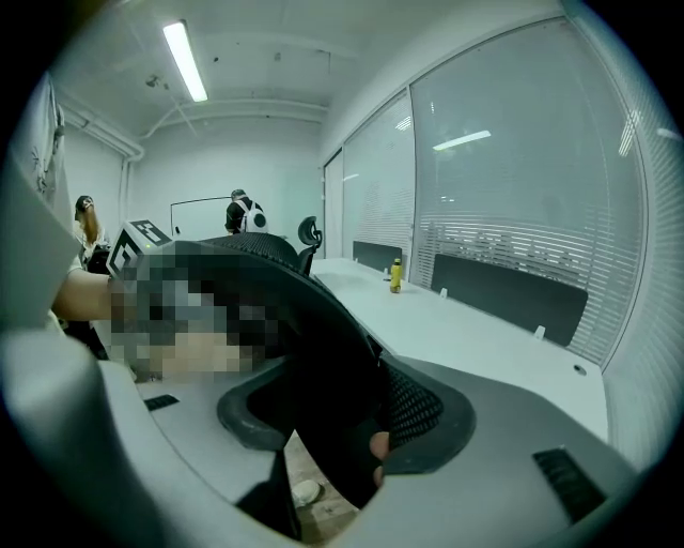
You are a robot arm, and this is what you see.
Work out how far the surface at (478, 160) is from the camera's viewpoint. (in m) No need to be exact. 0.6
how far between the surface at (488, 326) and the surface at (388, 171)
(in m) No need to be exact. 1.4
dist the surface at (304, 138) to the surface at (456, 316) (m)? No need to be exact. 3.7
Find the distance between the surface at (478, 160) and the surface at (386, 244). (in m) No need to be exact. 0.9
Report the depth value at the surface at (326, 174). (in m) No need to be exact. 2.7
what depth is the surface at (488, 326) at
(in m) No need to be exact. 0.6
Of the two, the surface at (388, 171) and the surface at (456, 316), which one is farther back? surface at (388, 171)
